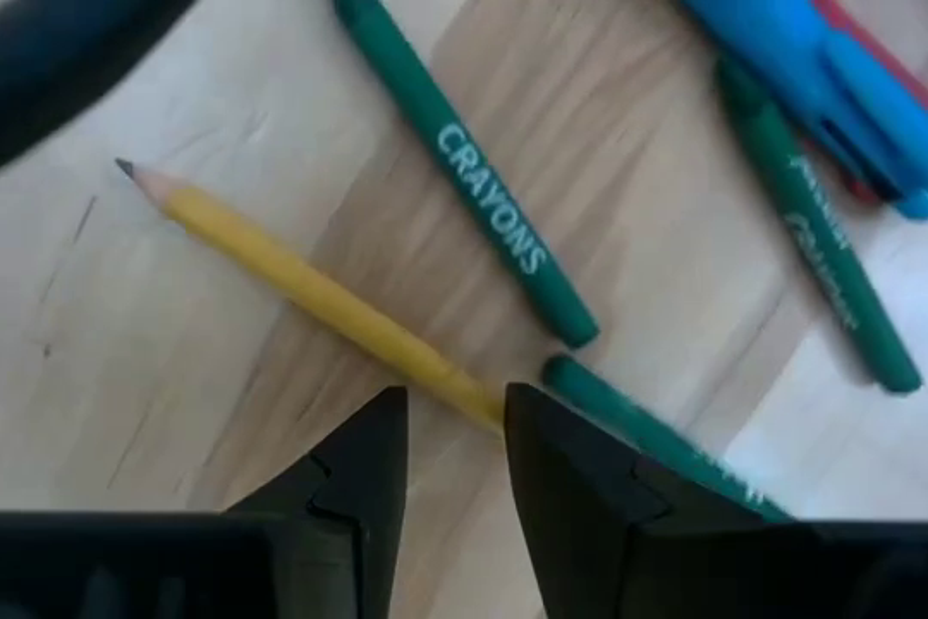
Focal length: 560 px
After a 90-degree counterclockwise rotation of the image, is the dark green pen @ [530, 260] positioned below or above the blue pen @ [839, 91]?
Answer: Below
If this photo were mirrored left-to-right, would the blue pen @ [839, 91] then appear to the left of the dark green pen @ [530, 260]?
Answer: Yes
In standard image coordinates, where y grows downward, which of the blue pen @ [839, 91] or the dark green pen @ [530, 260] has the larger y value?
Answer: The dark green pen
